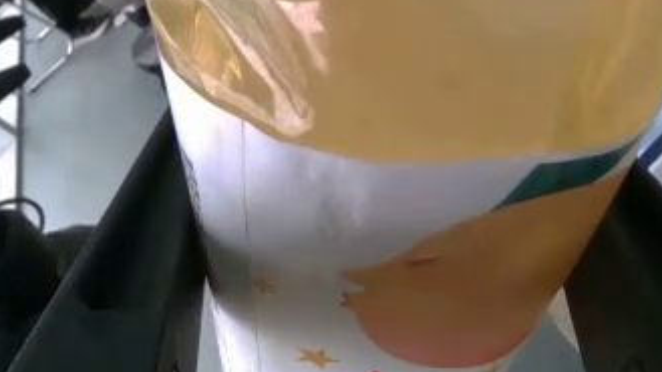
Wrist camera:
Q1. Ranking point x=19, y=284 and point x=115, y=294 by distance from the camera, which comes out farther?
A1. Point x=19, y=284

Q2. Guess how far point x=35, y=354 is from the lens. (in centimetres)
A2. 7.4 cm

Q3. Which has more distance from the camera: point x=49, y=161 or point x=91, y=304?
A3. Point x=49, y=161

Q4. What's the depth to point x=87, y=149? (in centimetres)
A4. 234.8 cm

